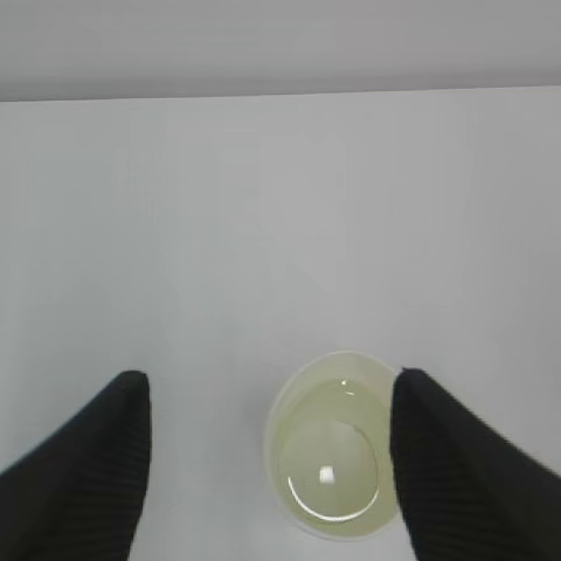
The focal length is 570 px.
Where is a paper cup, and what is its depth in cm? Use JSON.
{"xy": [337, 462], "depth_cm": 31.3}
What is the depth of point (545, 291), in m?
0.383
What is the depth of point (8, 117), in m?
0.457
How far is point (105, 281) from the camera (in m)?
0.380
